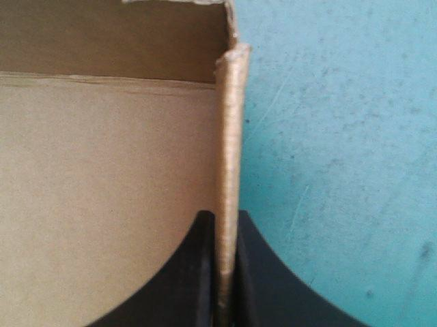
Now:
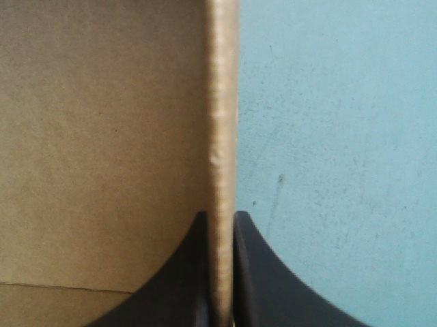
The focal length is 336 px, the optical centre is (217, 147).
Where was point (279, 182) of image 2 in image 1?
[425, 258]
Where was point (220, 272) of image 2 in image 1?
moved
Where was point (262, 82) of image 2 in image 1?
[412, 46]
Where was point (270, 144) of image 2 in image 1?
[414, 184]
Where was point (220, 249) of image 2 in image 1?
moved
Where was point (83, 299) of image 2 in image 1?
out of view
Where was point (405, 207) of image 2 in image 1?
out of view
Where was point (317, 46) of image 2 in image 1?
out of view
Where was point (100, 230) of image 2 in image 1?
out of view
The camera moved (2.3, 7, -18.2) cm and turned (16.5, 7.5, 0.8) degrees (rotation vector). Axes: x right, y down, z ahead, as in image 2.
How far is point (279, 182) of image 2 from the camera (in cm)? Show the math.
Same point in image 1: (425, 258)
Lens distortion: small
With the camera's turn undone = (425, 258) rotated by (-16.5, -7.5, -0.8) degrees = (395, 363)
Parallax in y = 363 − 182 = 181 px
Pixels from centre = 363 − 147 = 216 px
Depth = (focal length × move down − pixels from centre × move ahead) / parallax = (336 × 7 − 216 × (-18.2)) / 181 = (2352 − (-3931.2)) / 181 = 6283.2 / 181 = 34.7 cm
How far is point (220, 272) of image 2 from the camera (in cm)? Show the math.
Same point in image 1: it moved, so can't triangulate
Depth by eye ≈ 9.2 cm
